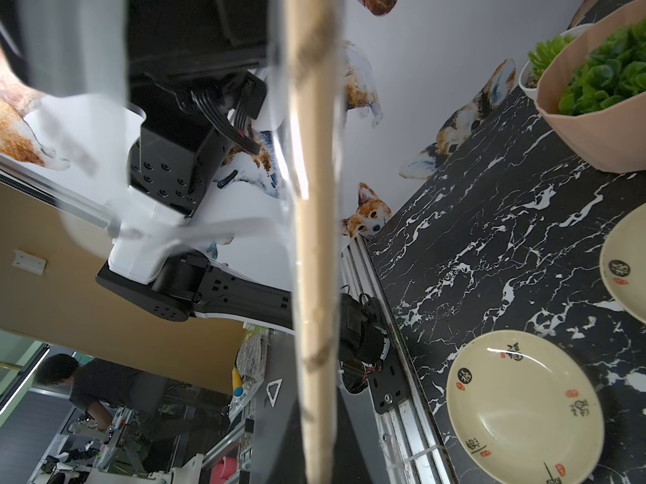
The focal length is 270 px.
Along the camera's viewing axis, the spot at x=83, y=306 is 90.9 centimeters out.
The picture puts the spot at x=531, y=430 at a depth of 28.5 centimeters.
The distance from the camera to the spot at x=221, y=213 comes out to 66.4 centimeters.
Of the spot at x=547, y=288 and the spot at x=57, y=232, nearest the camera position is the spot at x=547, y=288.
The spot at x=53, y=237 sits 76.4 centimeters from the camera.
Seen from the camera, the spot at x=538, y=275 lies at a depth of 34.9 centimeters.
